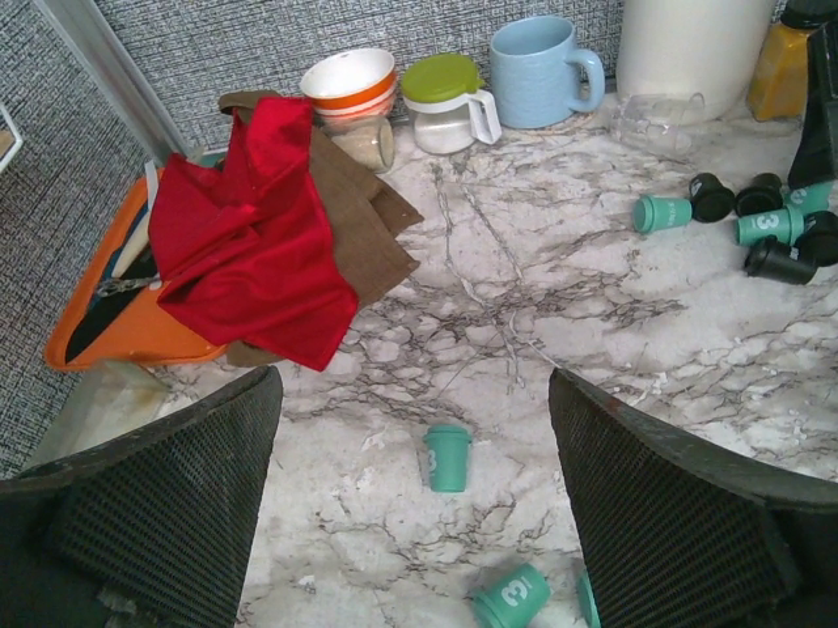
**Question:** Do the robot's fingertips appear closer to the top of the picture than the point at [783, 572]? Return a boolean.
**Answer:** True.

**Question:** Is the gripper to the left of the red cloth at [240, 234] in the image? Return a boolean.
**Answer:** False

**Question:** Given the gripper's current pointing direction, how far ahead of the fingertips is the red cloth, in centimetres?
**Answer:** In the pointing direction, the distance still to close between the jaws and the red cloth is 30.1 centimeters.

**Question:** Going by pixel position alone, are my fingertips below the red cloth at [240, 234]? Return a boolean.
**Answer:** True.

